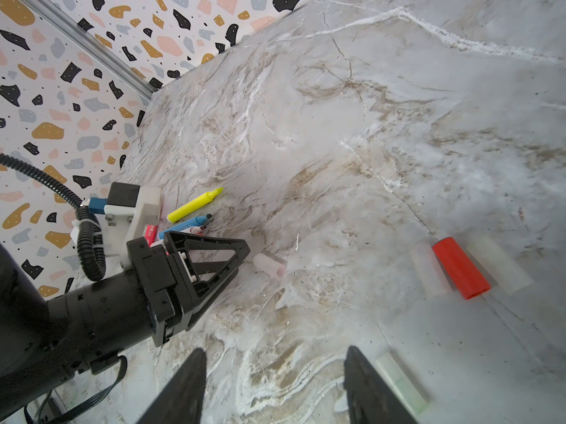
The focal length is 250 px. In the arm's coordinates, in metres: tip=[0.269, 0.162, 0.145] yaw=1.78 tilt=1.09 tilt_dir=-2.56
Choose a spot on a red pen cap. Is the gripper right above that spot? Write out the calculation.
Red pen cap: at (471, 282)
Spot straight below the gripper: (374, 364)
Offset right in the image ≈ 0.075 m
Offset up in the image ≈ 0.043 m
Image right, in the arm's axes = (cos(yaw), sin(yaw)) = (cos(1.78), sin(1.78)) = (-0.208, 0.978)
Image up, in the arm's axes = (-sin(yaw), cos(yaw)) = (-0.978, -0.208)
Move = offset right × image right + offset up × image up = 0.075 × (-0.208, 0.978) + 0.043 × (-0.978, -0.208) = (-0.058, 0.064) m
Goal = tip + move = (0.269, 0.162) + (-0.058, 0.064) = (0.211, 0.226) m
Distance to move = √((-0.058)² + 0.064²) = 0.086 m
Lined up (within 0.02 m)? 0.086 ≥ 0.02, so no
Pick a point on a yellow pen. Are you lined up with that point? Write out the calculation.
Yellow pen: at (203, 200)
Spot straight below the gripper: (374, 364)
Offset right in the image ≈ -0.213 m
Offset up in the image ≈ 0.207 m
Image right, in the arm's axes = (cos(yaw), sin(yaw)) = (cos(1.78), sin(1.78)) = (-0.208, 0.978)
Image up, in the arm's axes = (-sin(yaw), cos(yaw)) = (-0.978, -0.208)
Move = offset right × image right + offset up × image up = -0.213 × (-0.208, 0.978) + 0.207 × (-0.978, -0.208) = (-0.158, -0.251) m
Goal = tip + move = (0.269, 0.162) + (-0.158, -0.251) = (0.111, -0.089) m
Distance to move = √((-0.158)² + (-0.251)²) = 0.297 m
Lined up (within 0.02 m)? 0.297 ≥ 0.02, so no
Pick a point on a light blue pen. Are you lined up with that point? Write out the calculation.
Light blue pen: at (196, 221)
Spot straight below the gripper: (374, 364)
Offset right in the image ≈ -0.222 m
Offset up in the image ≈ 0.174 m
Image right, in the arm's axes = (cos(yaw), sin(yaw)) = (cos(1.78), sin(1.78)) = (-0.208, 0.978)
Image up, in the arm's axes = (-sin(yaw), cos(yaw)) = (-0.978, -0.208)
Move = offset right × image right + offset up × image up = -0.222 × (-0.208, 0.978) + 0.174 × (-0.978, -0.208) = (-0.124, -0.253) m
Goal = tip + move = (0.269, 0.162) + (-0.124, -0.253) = (0.145, -0.091) m
Distance to move = √((-0.124)² + (-0.253)²) = 0.282 m
Lined up (within 0.02 m)? 0.282 ≥ 0.02, so no
